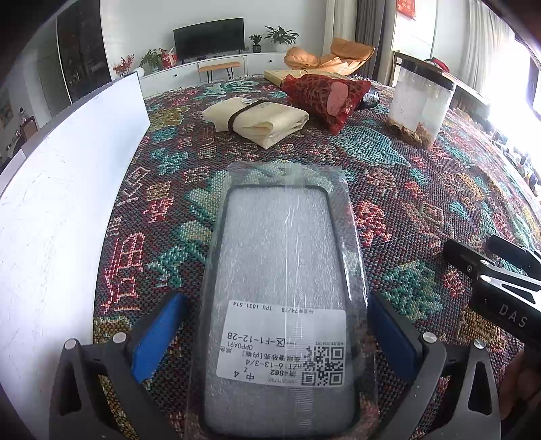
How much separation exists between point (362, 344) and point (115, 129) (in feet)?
0.952

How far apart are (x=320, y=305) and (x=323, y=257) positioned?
2.9 centimetres

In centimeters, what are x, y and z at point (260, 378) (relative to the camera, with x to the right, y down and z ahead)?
(-0.6, 6.3, 7.5)

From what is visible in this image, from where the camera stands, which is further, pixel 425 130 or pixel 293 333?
pixel 425 130

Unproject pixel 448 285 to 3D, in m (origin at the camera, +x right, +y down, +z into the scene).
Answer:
(0.130, 0.039, 0.110)

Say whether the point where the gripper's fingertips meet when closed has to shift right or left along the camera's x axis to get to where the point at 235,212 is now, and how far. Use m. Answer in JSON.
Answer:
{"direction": "left", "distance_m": 0.025}

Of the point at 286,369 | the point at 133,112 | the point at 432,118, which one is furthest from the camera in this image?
the point at 133,112

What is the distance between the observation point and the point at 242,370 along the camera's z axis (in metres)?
0.077

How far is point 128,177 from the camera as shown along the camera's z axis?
0.589ft

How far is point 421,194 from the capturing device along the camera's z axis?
16.5cm

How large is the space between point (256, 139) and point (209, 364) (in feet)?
0.627

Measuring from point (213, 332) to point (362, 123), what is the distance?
300 mm

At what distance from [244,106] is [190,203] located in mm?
134

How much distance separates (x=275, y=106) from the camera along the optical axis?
0.204m

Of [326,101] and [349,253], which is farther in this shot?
[326,101]

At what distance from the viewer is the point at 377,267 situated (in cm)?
12.3

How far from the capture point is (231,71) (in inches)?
76.16

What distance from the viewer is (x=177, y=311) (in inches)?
3.74

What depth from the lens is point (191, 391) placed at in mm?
73

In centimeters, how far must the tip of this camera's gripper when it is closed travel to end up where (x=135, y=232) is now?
11.4

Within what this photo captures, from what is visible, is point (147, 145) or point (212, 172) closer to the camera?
point (212, 172)

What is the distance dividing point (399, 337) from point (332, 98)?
0.788 ft

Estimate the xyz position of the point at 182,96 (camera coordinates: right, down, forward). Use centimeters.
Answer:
(-19.8, -29.4, 34.8)

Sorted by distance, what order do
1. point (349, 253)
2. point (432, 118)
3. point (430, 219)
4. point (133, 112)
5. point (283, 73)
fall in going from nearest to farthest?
point (349, 253) < point (430, 219) < point (432, 118) < point (133, 112) < point (283, 73)

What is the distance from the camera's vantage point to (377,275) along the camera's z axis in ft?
0.391

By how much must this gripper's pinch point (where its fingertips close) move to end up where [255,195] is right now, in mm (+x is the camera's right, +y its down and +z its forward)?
(-13, -61, 16)

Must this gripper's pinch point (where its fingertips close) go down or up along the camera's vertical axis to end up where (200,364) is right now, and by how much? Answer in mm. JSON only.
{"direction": "down", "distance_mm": 28}
